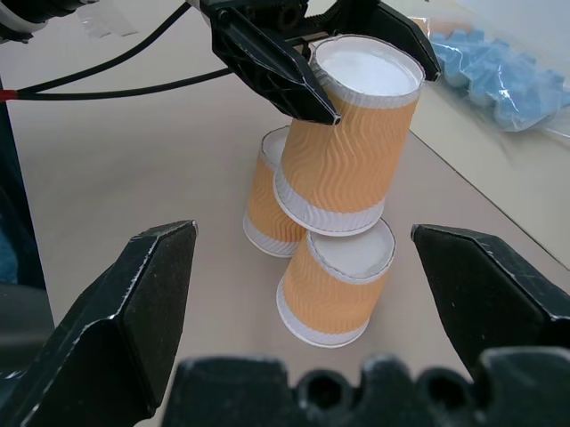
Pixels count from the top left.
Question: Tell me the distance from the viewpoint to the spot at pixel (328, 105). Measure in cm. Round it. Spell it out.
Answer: fifteen centimetres

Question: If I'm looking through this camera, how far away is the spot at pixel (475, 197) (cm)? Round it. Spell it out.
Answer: thirty-five centimetres

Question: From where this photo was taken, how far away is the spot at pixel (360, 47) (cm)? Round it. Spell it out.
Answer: eighteen centimetres

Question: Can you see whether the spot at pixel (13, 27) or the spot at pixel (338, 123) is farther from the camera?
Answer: the spot at pixel (13, 27)

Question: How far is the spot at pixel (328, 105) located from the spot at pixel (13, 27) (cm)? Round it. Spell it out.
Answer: twenty-four centimetres

